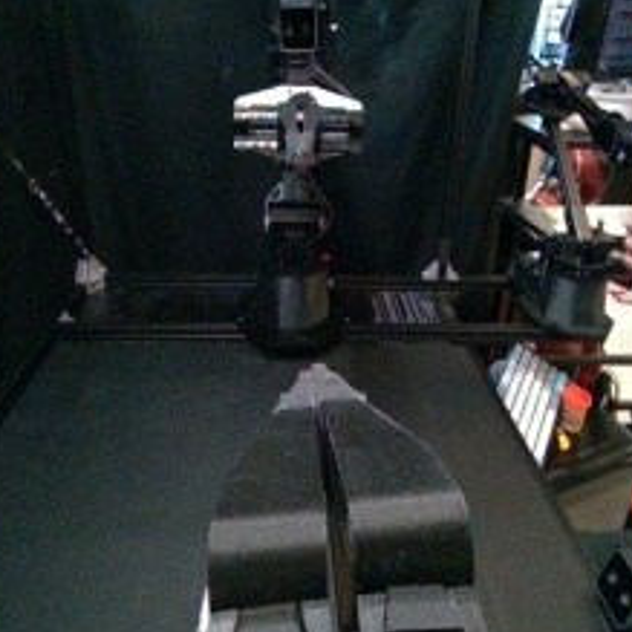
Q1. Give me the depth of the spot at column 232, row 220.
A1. 104.9 centimetres

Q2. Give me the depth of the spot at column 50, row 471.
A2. 57.6 centimetres

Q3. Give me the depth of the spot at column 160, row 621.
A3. 43.5 centimetres

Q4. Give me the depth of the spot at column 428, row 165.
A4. 100.9 centimetres

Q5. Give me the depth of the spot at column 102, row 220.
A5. 101.6 centimetres

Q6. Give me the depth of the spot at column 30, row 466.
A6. 58.2 centimetres

